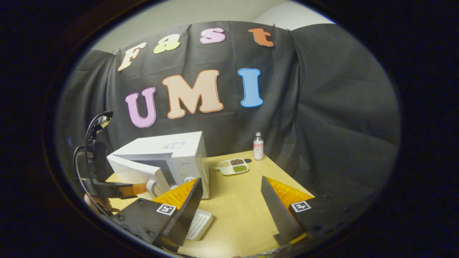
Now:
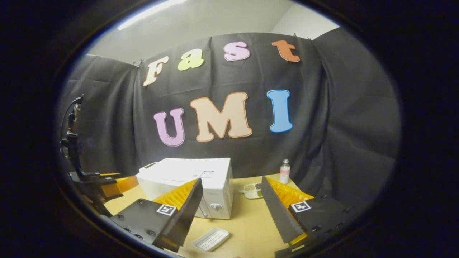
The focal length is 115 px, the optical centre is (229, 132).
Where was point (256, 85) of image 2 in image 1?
[228, 64]
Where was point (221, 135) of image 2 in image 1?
[192, 110]
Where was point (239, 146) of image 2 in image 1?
[210, 122]
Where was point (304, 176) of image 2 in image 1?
[279, 154]
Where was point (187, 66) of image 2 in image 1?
[163, 49]
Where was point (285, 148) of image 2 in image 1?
[257, 123]
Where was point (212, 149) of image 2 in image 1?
[184, 126]
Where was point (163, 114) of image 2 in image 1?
[135, 95]
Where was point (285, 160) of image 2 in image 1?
[257, 133]
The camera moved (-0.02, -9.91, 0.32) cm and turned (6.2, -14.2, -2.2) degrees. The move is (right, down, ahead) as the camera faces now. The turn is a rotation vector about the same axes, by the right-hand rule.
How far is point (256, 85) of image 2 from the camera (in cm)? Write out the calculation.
Match in image 1: (228, 64)
Lens distortion: too large to triangulate
Estimated depth ~ 67.9 cm
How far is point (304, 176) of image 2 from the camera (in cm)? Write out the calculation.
Match in image 1: (279, 154)
Lens distortion: too large to triangulate
Estimated depth ~ 74.2 cm
